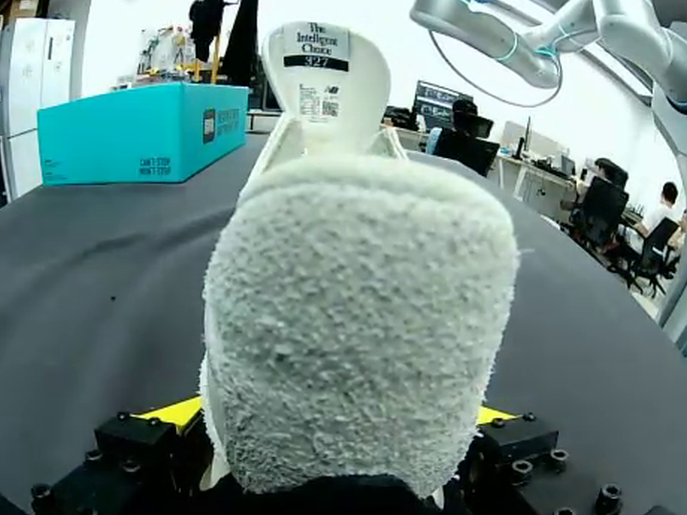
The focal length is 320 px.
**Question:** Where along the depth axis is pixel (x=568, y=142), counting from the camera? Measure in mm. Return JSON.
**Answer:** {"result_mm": 3029}

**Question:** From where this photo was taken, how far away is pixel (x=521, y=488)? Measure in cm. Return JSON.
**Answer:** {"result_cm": 4.8}

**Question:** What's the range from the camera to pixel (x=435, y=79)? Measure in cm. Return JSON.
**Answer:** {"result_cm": 275.0}

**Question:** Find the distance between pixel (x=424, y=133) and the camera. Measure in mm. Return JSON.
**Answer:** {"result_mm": 2596}

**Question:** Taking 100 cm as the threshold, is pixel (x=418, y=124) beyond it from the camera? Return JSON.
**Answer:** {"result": true}

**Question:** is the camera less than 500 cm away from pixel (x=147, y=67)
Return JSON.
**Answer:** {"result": true}

